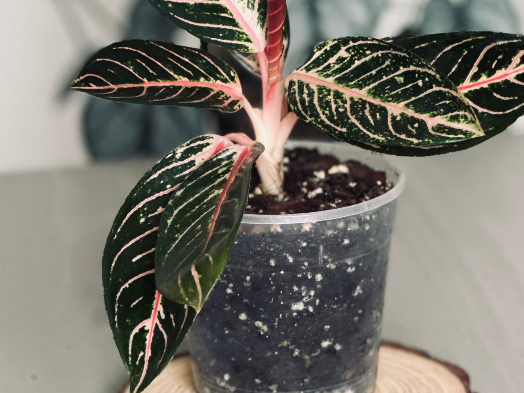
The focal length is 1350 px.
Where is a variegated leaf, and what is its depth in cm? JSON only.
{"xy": [135, 268], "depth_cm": 68.2}
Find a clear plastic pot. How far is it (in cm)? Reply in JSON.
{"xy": [298, 310], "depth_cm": 73.0}
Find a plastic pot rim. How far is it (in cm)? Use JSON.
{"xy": [332, 212], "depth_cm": 72.2}
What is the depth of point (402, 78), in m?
0.67
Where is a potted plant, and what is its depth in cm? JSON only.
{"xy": [204, 182], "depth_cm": 69.0}
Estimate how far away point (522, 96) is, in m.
0.70
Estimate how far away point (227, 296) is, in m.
0.73
